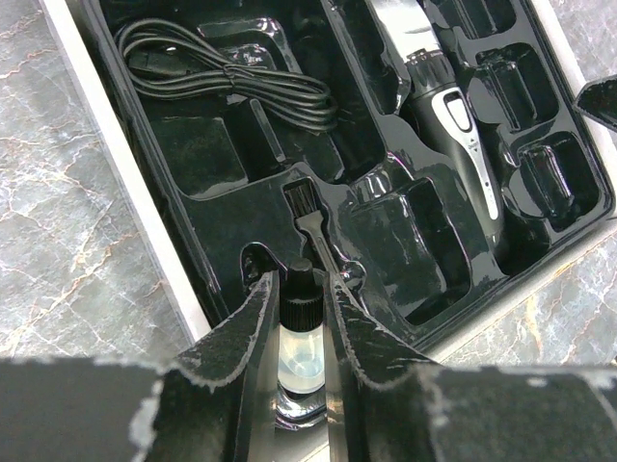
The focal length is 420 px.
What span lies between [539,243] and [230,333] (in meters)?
0.207

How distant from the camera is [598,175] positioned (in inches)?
10.19

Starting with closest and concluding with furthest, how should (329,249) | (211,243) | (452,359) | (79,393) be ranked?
(79,393) → (211,243) → (329,249) → (452,359)

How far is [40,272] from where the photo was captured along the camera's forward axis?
179mm

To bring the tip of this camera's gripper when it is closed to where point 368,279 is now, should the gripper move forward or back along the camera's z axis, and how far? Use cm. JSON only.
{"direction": "forward", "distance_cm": 3.4}

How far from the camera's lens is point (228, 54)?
8.64 inches

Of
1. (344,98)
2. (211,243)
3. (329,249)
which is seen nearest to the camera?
(211,243)

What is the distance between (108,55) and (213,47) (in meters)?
0.074

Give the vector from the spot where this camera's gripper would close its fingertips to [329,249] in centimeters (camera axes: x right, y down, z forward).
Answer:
(1.1, -1.1, 2.9)

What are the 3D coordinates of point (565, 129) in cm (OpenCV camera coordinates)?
(15.9, -6.3, 25.7)

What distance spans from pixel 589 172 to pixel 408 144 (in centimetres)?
13.5

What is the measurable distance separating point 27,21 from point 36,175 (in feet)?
0.247

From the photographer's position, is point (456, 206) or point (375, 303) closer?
point (375, 303)

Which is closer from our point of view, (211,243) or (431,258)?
(211,243)

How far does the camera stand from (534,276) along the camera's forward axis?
0.219m

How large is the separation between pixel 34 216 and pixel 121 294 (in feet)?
0.166

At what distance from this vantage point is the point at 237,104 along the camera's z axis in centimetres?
20.3

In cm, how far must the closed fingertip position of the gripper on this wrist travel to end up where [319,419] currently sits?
5.4

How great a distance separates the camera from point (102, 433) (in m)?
0.030

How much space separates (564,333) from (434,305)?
0.163m

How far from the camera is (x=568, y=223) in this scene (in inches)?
9.67

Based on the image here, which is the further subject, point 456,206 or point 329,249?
point 456,206

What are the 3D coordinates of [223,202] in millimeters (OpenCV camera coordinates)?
(-33, -11, 162)

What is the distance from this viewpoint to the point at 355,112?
0.206 metres

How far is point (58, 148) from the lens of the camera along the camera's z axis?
0.190 m

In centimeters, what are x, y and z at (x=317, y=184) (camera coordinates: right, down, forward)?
(0.4, -2.0, 18.1)

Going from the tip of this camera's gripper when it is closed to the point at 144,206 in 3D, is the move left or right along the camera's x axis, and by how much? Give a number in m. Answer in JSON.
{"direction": "left", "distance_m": 0.054}
